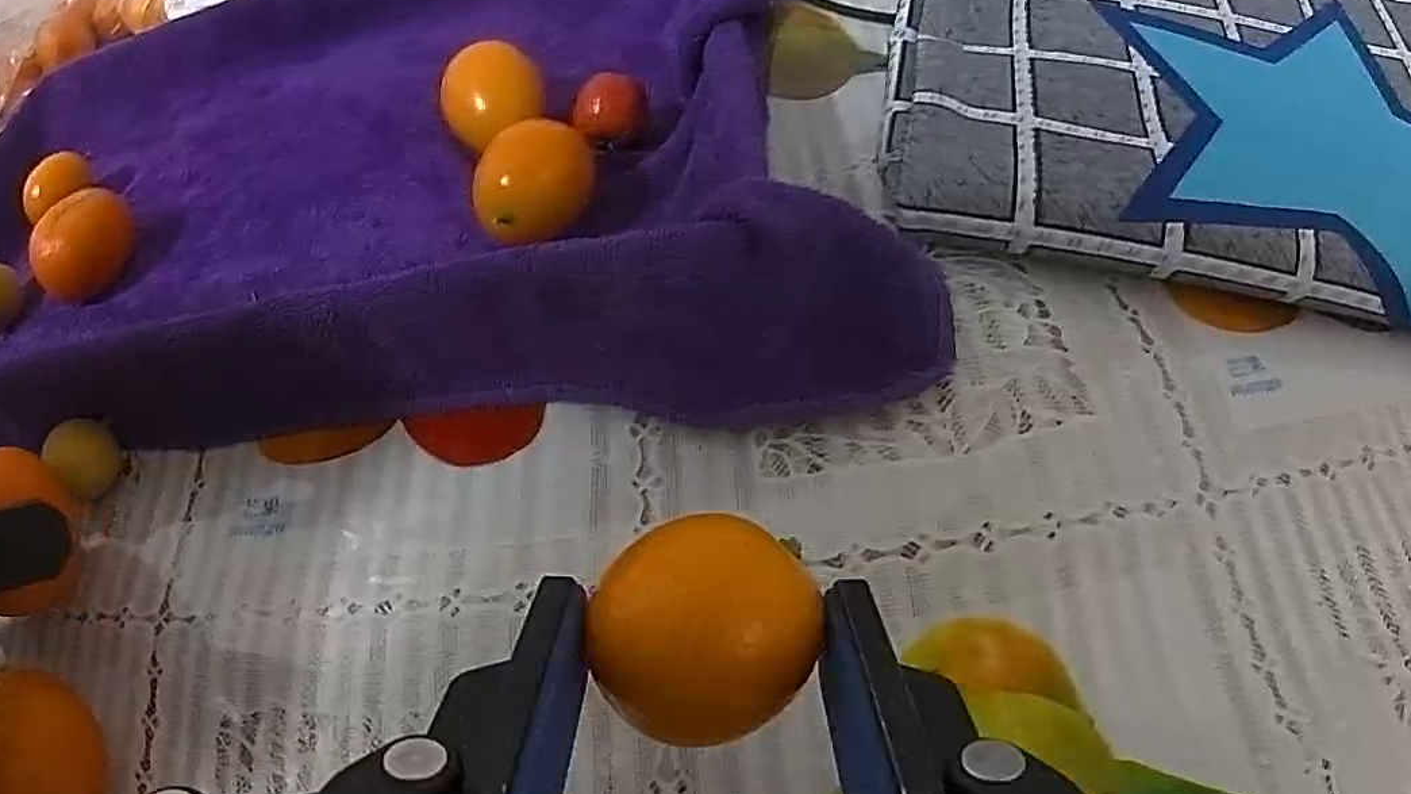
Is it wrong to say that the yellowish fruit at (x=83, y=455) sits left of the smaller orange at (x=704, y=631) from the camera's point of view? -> No.
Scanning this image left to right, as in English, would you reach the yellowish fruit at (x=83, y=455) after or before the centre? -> Before.
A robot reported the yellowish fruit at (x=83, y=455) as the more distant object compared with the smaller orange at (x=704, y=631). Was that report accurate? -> Yes.
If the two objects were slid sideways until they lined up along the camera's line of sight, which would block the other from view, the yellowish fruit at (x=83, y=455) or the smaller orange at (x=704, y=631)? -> The smaller orange.
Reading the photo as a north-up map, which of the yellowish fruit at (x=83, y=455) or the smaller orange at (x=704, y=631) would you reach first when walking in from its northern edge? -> The yellowish fruit.
